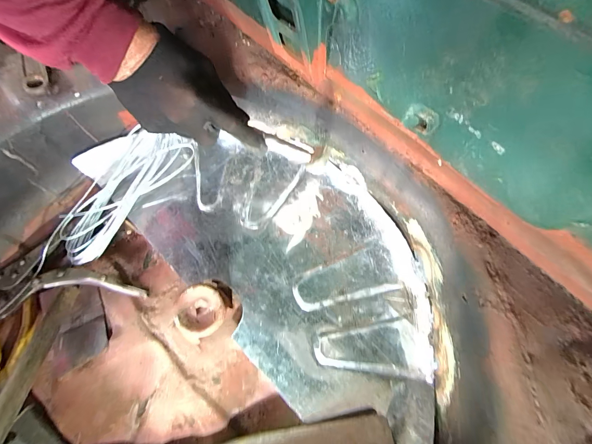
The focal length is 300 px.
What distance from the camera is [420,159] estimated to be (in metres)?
0.31

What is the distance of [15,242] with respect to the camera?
399 millimetres

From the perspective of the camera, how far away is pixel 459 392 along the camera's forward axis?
304 mm

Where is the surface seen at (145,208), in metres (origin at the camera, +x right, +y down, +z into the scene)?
(-0.213, -0.019, 0.411)

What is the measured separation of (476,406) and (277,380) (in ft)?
0.64

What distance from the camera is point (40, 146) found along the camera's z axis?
367 millimetres

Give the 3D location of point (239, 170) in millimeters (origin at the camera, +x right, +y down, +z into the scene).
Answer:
(-86, -78, 443)

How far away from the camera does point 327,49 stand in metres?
0.27

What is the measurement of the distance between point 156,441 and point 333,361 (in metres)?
0.22

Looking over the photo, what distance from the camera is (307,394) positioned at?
33.7 cm

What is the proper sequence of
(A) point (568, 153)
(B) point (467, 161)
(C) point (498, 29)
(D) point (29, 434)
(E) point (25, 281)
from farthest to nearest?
1. (E) point (25, 281)
2. (D) point (29, 434)
3. (B) point (467, 161)
4. (A) point (568, 153)
5. (C) point (498, 29)

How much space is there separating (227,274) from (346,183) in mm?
209

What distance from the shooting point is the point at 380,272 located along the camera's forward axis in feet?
1.29

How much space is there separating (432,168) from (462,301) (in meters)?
0.14

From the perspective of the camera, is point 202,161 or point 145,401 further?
point 202,161

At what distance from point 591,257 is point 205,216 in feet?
1.32

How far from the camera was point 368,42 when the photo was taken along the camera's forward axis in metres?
0.23

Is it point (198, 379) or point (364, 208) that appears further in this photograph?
point (364, 208)

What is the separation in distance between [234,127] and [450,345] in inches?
12.98

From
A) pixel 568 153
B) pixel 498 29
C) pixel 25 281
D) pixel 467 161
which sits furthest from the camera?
pixel 25 281

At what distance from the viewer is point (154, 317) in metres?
0.36

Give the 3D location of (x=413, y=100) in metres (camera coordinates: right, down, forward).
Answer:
(0.093, -0.096, 0.238)

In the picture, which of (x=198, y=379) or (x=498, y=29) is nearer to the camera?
(x=498, y=29)
